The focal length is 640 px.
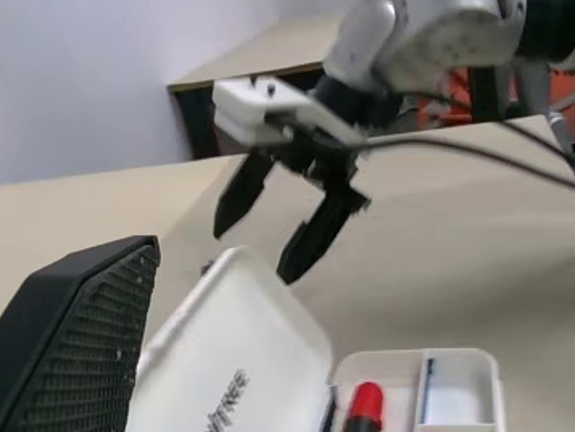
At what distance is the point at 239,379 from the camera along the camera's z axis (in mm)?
273

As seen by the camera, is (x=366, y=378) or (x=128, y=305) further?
(x=366, y=378)

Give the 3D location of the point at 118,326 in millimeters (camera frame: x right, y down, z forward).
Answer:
(-22, 15, 86)

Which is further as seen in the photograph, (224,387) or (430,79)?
(430,79)

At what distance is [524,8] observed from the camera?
0.357m

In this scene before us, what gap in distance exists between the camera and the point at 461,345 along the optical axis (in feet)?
1.183

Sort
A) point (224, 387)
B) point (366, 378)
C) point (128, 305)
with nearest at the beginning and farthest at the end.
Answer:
point (128, 305), point (224, 387), point (366, 378)

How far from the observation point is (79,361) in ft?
0.238

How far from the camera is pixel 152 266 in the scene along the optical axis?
0.102 m

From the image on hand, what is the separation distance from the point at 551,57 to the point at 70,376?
375 millimetres

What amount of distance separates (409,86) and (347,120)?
0.043 meters

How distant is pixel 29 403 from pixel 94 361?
0.047ft

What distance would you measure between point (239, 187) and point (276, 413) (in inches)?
7.05

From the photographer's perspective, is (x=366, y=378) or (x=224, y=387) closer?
(x=224, y=387)

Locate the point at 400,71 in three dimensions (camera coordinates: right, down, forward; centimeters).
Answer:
(6.8, -8.6, 37.7)

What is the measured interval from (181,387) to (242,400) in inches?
1.33

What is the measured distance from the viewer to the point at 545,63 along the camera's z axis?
0.386m

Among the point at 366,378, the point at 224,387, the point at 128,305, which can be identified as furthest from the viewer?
the point at 366,378

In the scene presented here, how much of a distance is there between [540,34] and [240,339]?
0.247m

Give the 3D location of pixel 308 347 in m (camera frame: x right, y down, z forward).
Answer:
(0.011, 0.067, 0.323)

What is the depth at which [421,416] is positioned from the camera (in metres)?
0.302

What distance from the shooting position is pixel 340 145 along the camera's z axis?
14.98 inches

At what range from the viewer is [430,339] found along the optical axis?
1.227 feet
